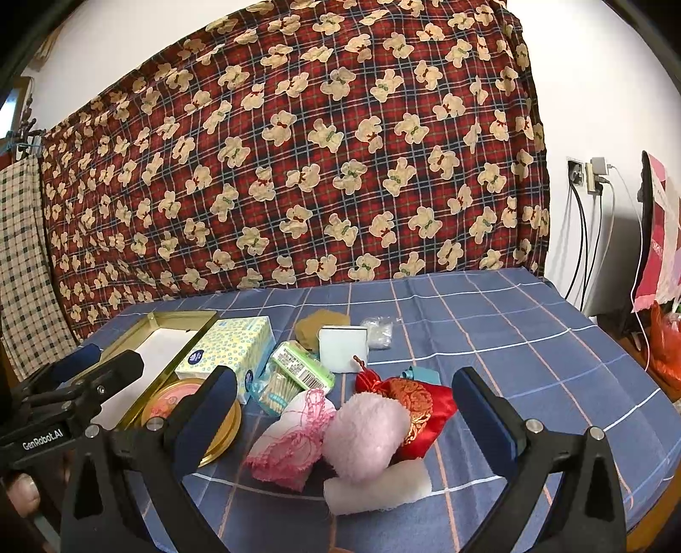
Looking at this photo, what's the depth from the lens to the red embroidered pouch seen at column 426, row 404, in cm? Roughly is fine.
roughly 20 centimeters
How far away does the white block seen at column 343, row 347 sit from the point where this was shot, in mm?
roughly 308 millimeters
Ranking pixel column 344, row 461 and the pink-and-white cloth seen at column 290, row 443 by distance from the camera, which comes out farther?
the pink-and-white cloth seen at column 290, row 443
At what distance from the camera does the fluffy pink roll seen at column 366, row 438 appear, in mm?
roughly 158 millimeters
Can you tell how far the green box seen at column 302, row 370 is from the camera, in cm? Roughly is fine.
roughly 25 centimeters
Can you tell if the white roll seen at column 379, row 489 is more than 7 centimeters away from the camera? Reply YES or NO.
YES
